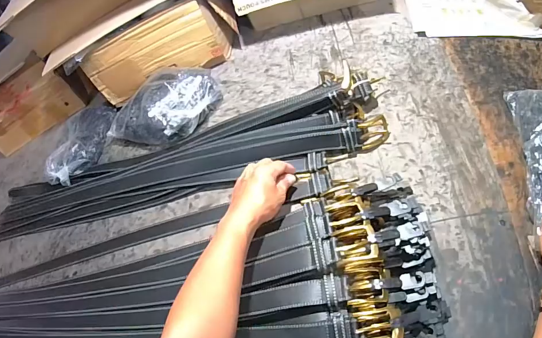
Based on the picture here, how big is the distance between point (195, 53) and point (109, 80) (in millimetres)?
229

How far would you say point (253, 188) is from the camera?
482 millimetres

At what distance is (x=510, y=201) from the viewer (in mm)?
446

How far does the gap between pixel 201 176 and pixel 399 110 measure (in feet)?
1.255

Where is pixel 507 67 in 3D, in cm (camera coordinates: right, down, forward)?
(48.6, -23.5, 59.7)

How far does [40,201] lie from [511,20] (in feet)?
4.156

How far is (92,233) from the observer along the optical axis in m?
0.689

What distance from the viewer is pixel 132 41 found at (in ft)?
2.399

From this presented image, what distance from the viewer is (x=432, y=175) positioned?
51.6cm

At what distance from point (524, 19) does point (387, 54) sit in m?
0.381

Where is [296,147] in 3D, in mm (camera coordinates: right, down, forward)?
(43, -37, 595)

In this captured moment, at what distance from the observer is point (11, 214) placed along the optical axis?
2.787 feet

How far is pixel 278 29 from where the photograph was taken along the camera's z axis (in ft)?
2.934

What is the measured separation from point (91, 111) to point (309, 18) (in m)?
0.628

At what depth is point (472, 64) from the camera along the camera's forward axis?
2.059ft

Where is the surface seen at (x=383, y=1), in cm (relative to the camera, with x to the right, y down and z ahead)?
(29.2, -46.4, 84.0)

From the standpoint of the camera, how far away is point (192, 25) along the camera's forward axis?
2.393 ft
